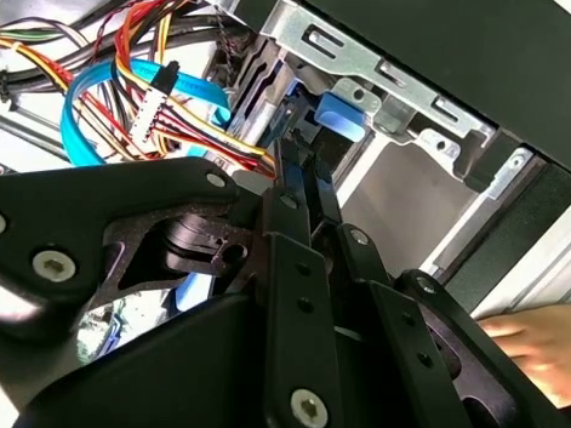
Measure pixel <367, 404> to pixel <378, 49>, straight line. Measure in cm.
9.8
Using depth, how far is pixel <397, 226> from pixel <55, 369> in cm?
19.9
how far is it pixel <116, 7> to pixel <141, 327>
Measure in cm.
22.8
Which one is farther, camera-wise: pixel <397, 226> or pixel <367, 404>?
pixel <397, 226>
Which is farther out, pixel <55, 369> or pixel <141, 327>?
pixel <141, 327>
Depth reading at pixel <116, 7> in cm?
26.4
